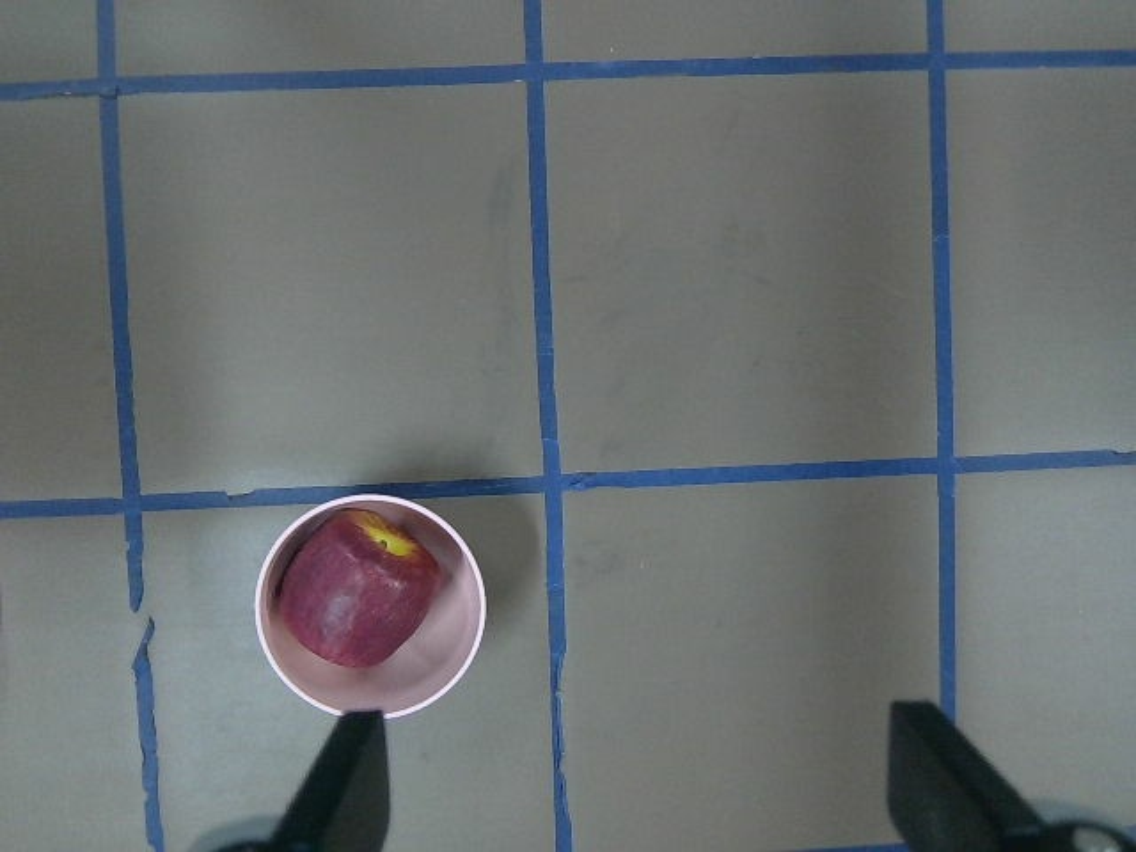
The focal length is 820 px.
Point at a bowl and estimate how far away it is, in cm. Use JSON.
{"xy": [423, 670], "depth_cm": 47.5}
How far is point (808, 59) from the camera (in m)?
0.475
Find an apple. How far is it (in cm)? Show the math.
Location: (361, 584)
Opposite edges: (302, 643), (409, 536)
Span in the image = √((409 − 302)² + (643 − 536)²) = 151 px
True span ≈ 8.0 cm
Depth = focal length × true span / span in the image = 820 × 8.0 / 151 = 43.4 cm
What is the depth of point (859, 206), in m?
0.481
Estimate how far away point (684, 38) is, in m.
0.472
